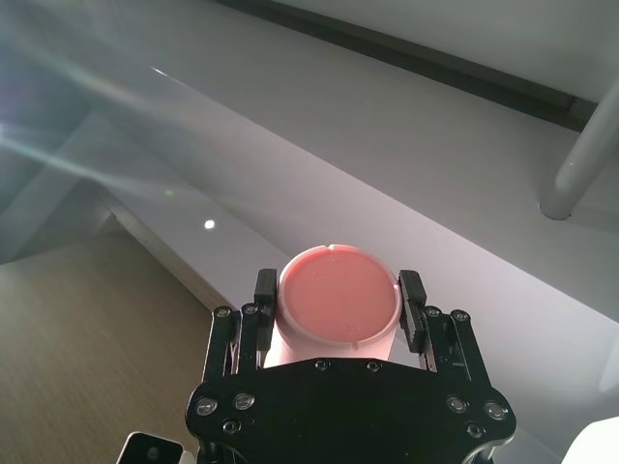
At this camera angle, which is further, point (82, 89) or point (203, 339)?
point (82, 89)

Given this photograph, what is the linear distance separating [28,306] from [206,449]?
138.9cm

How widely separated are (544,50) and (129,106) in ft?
4.37

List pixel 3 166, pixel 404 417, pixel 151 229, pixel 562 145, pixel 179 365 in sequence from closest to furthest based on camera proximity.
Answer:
pixel 404 417 → pixel 562 145 → pixel 179 365 → pixel 151 229 → pixel 3 166

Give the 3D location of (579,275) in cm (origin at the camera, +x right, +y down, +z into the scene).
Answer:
(39.3, 5.7, 55.4)

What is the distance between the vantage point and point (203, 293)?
4.091 ft

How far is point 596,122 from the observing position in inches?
19.78

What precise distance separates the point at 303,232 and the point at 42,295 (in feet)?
2.90

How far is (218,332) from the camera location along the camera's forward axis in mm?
142

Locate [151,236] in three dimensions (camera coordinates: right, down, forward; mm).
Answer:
(-590, 1, 1398)

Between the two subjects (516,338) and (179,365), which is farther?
(179,365)

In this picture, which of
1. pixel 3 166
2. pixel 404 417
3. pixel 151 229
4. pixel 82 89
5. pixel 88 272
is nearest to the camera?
pixel 404 417

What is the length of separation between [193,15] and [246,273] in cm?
86.9

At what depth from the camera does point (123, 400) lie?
3.211 ft

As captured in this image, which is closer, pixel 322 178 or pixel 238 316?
pixel 238 316

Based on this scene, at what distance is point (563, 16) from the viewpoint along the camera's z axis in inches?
25.02

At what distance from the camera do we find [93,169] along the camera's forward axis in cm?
164.7

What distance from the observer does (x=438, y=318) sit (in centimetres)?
15.1

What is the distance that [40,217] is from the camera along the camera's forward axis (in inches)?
58.40

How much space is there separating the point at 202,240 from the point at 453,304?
2.916ft

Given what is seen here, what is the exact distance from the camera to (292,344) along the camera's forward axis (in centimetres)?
16.0

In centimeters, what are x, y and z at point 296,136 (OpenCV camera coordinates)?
(-3.2, -21.1, 80.9)

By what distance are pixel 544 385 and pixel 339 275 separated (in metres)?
0.74
